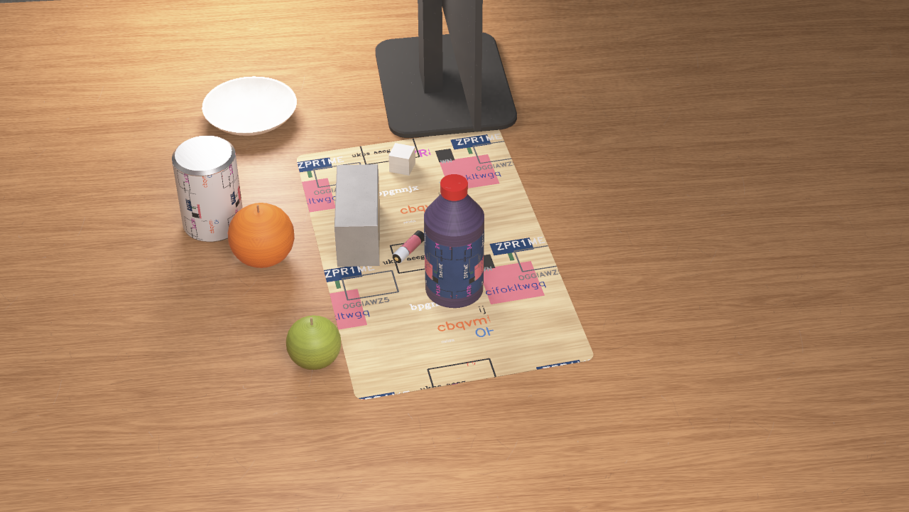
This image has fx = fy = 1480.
Edge to edge, how wide is the can in centimetres? Answer: roughly 7 cm
Do you know how wide the block at pixel x=357, y=215 is in centimetres? Answer: Best guess: 5 cm.
Estimate the true distance between the monitor at pixel x=435, y=80 and the can at pixel x=207, y=186. (Unit: centimetres) Answer: 40 cm or so.
Can u tell how long the block at pixel x=357, y=215 is
(Unit: centimetres) Answer: Around 13 cm long.
What's the physical length of the can in centimetres? Answer: around 13 cm
